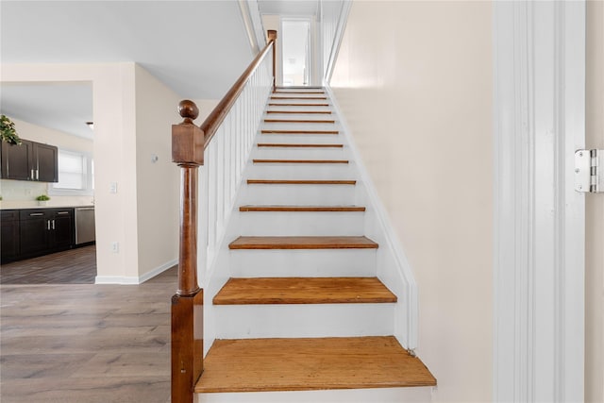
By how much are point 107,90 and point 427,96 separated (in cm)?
355

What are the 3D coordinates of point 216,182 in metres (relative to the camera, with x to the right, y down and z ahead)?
(-0.40, -0.09, 1.32)

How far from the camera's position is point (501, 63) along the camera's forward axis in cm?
65

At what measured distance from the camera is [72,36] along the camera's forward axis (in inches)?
107

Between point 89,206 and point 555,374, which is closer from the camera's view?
point 555,374

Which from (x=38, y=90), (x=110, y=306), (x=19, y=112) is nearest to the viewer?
(x=110, y=306)

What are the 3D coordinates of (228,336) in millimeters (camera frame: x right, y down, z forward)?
(-311, 574, 1215)

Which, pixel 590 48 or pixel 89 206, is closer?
pixel 590 48

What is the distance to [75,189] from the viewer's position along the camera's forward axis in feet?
21.7

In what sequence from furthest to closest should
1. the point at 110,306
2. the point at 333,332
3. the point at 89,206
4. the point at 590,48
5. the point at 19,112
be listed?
the point at 89,206
the point at 19,112
the point at 110,306
the point at 333,332
the point at 590,48

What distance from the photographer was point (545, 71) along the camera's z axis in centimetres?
56

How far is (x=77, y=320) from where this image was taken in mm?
2189

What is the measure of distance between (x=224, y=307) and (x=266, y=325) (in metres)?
0.20

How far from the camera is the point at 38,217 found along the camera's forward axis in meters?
4.91

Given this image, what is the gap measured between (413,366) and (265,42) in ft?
13.1

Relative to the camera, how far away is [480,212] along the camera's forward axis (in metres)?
0.76

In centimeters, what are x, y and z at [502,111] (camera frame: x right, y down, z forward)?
(45, -20, 65)

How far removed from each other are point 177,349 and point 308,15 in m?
6.61

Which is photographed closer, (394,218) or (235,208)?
(394,218)

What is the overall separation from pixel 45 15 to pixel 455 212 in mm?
3431

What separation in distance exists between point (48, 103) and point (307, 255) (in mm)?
5251

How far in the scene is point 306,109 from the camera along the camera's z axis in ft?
11.4

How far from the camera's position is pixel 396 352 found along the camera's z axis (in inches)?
44.0
